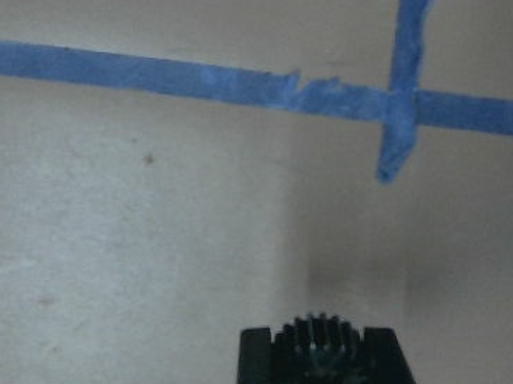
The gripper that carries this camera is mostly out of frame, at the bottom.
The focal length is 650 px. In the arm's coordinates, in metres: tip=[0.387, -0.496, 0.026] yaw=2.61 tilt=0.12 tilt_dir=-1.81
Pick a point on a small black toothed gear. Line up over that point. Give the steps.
Small black toothed gear: pixel (319, 376)
Spot straight below the gripper: (316, 369)
Error right in the picture ≈ 0.000 m
Error up in the picture ≈ 0.001 m
Picture right, in the arm's axes = (cos(yaw), sin(yaw)) = (cos(2.61), sin(2.61)) = (-0.862, 0.507)
Picture up, in the arm's axes = (-sin(yaw), cos(yaw)) = (-0.507, -0.862)
Move = error right × picture right + error up × picture up = 0.000 × (-0.862, 0.507) + 0.001 × (-0.507, -0.862) = (-0.001, -0.001) m
Goal = tip + move = (0.387, -0.496) + (-0.001, -0.001) = (0.386, -0.497) m
Distance to move = √((-0.001)² + (-0.001)²) = 0.001 m
Already lined up (within 0.02 m)? 0.001 < 0.02, so yes
